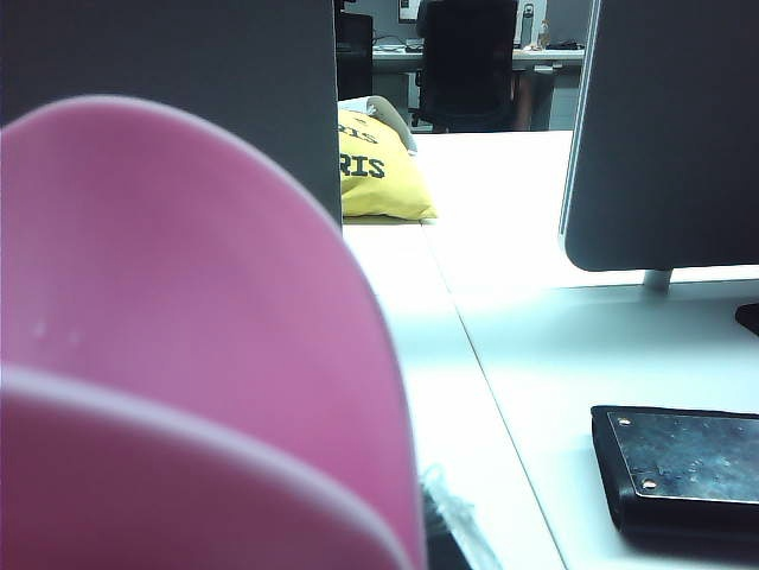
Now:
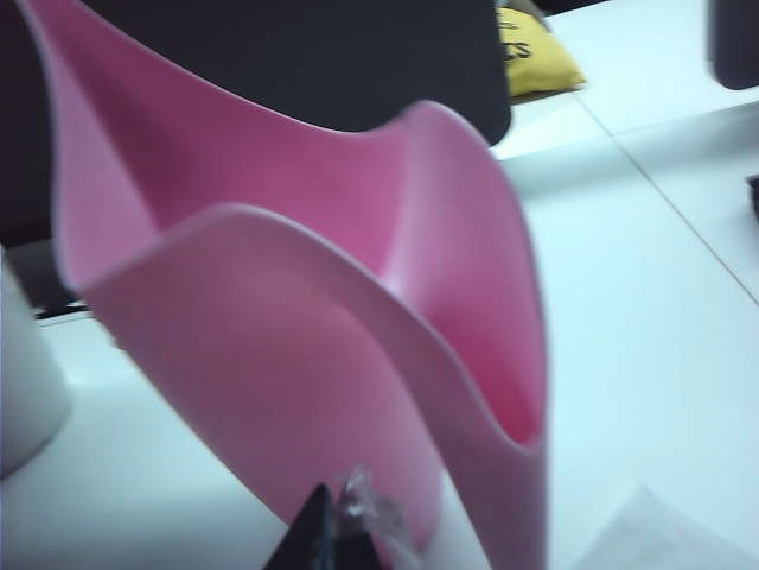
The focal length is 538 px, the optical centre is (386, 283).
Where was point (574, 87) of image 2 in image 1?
[425, 220]
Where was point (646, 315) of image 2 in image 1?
out of view
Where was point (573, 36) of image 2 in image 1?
[436, 162]
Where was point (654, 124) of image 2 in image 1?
[497, 287]
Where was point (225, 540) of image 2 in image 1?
out of view
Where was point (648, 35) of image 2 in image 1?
[505, 179]
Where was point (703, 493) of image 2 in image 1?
out of view
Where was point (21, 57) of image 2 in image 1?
out of view
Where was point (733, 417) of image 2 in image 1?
out of view
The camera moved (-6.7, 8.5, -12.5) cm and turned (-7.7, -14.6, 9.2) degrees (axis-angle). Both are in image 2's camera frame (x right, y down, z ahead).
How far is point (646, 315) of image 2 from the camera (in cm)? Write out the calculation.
In image 1: out of view, so can't triangulate
Depth ~ 35.6 cm
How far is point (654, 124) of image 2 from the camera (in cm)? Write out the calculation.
In image 1: (497, 287)
Lens distortion: small
Without the rotation = (497, 287) rotated by (7.7, 14.6, -9.2) degrees = (646, 180)
Parallax in y = 180 - 124 = 56 px
Pixels from centre = 180 - 283 = -103 px
Depth = (focal length * move down - pixels from centre * move ahead) / parallax = (538 * 8.5 - (-103) * (-12.5)) / 56 = (4573 - 1287.5) / 56 = 3285.5 / 56 = 58.7 cm
